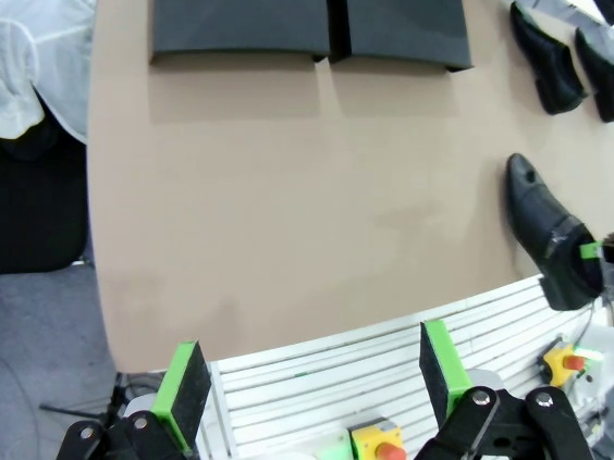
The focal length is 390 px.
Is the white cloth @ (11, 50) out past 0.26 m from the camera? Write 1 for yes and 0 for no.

1

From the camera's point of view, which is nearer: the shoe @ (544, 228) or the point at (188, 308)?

the point at (188, 308)

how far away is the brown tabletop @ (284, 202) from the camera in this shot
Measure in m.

roughly 0.478 m

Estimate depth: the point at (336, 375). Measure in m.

roughly 0.618 m

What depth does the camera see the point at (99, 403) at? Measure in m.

roughly 1.100 m

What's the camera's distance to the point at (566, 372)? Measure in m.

roughly 0.711 m

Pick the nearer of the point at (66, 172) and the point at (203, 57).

the point at (203, 57)

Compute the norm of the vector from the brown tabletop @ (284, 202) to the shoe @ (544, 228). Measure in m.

roughly 0.389 m

